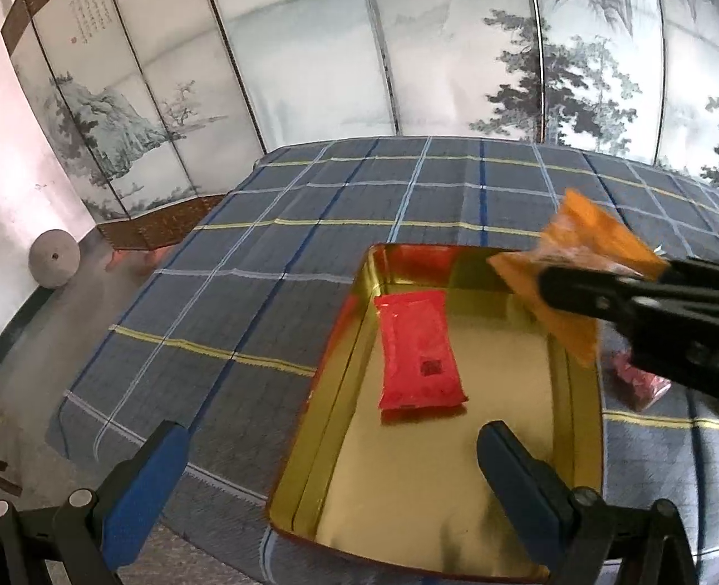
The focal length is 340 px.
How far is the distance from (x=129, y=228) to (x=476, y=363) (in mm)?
2059

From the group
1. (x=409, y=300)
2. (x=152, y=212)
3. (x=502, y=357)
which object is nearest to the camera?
(x=502, y=357)

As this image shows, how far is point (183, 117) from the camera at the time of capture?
3.832ft

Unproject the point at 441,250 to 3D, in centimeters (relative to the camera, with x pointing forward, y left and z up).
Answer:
(28.3, -6.9, 3.6)

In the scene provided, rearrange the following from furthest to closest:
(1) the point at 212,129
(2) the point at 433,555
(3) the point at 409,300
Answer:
(1) the point at 212,129 → (3) the point at 409,300 → (2) the point at 433,555

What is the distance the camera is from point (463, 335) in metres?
0.27

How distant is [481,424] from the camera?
21.4 centimetres

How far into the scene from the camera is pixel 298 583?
0.15 metres

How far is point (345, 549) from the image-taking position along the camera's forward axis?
165 millimetres

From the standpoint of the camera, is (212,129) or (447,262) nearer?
(447,262)

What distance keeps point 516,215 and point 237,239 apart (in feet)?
1.21

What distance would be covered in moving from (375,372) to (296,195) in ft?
1.16

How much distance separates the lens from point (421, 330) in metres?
0.26

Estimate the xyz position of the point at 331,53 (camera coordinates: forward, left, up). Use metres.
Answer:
(0.921, 0.073, 0.784)

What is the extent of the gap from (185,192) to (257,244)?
133.8cm

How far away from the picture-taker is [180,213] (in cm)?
156.0

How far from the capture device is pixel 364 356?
271mm

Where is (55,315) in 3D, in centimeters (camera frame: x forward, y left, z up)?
(170.4, 212.3, -9.7)

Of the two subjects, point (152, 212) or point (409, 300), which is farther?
point (152, 212)

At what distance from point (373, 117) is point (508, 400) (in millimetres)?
1090

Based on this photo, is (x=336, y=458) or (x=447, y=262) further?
(x=447, y=262)

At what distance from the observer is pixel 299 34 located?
875 millimetres

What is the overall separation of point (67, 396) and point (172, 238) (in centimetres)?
161.1
